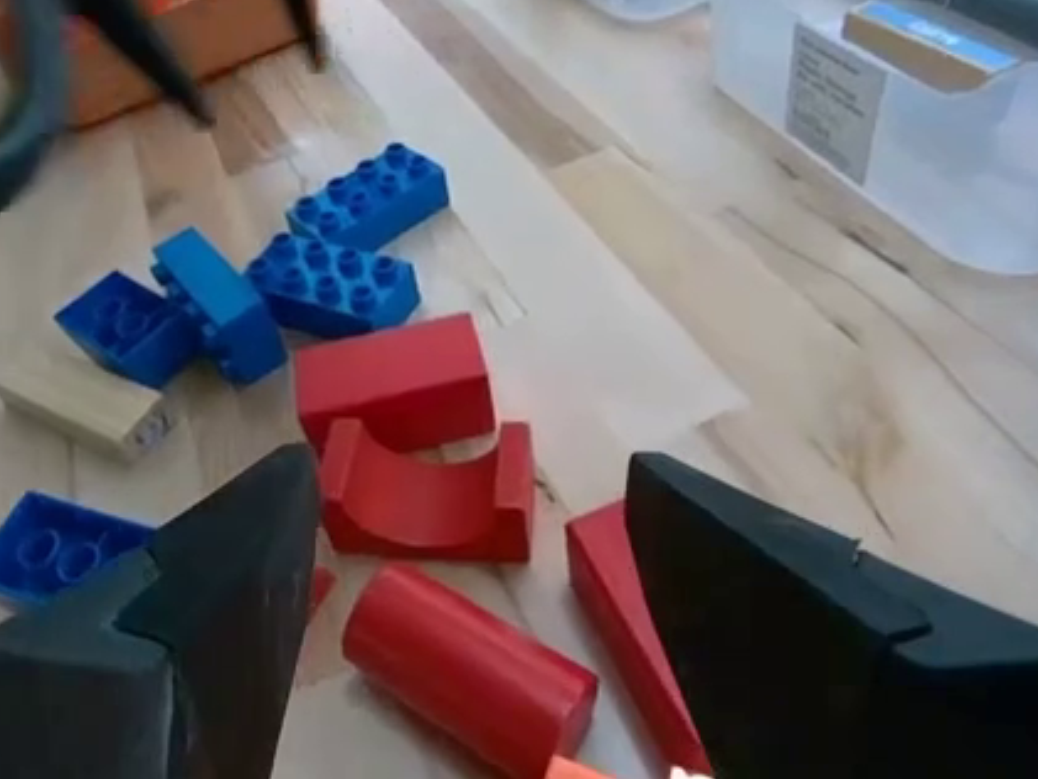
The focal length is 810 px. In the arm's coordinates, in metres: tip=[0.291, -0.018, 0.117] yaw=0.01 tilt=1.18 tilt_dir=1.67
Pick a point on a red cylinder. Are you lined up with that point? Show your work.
Red cylinder: at (469, 671)
Spot straight below the gripper: (550, 754)
Offset right in the image: about -0.016 m
Offset up in the image: about 0.018 m
Image right, in the arm's axes = (cos(yaw), sin(yaw)) = (cos(0.01), sin(0.01)) = (1.000, 0.010)
Image up, in the arm's axes = (-sin(yaw), cos(yaw)) = (-0.010, 1.000)
Move = offset right * image right + offset up * image up = -0.016 * (1.000, 0.010) + 0.018 * (-0.010, 1.000) = (-0.016, 0.018) m
Target = tip + move = (0.291, -0.018) + (-0.016, 0.018) = (0.275, 0.000) m
Distance to move = sqrt((-0.016)^2 + 0.018^2) = 0.024 m
Lined up (within 0.02 m)? 0.024 >= 0.02, so no
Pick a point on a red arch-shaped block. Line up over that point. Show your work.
Red arch-shaped block: at (412, 509)
Spot straight below the gripper: (550, 754)
Offset right in the image: about -0.032 m
Offset up in the image: about 0.075 m
Image right, in the arm's axes = (cos(yaw), sin(yaw)) = (cos(0.01), sin(0.01)) = (1.000, 0.010)
Image up, in the arm's axes = (-sin(yaw), cos(yaw)) = (-0.010, 1.000)
Move = offset right * image right + offset up * image up = -0.032 * (1.000, 0.010) + 0.075 * (-0.010, 1.000) = (-0.033, 0.075) m
Target = tip + move = (0.291, -0.018) + (-0.033, 0.075) = (0.258, 0.057) m
Distance to move = sqrt((-0.033)^2 + 0.075^2) = 0.082 m
Lined up before the move (within 0.02 m)? 0.082 >= 0.02, so no
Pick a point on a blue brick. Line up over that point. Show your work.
Blue brick: at (385, 195)
Spot straight below the gripper: (550, 754)
Offset right in the image: about -0.043 m
Offset up in the image: about 0.225 m
Image right, in the arm's axes = (cos(yaw), sin(yaw)) = (cos(0.01), sin(0.01)) = (1.000, 0.010)
Image up, in the arm's axes = (-sin(yaw), cos(yaw)) = (-0.010, 1.000)
Move = offset right * image right + offset up * image up = -0.043 * (1.000, 0.010) + 0.225 * (-0.010, 1.000) = (-0.045, 0.225) m
Target = tip + move = (0.291, -0.018) + (-0.045, 0.225) = (0.246, 0.207) m
Distance to move = sqrt((-0.045)^2 + 0.225^2) = 0.229 m
Lined up before the move (within 0.02 m)? 0.229 >= 0.02, so no
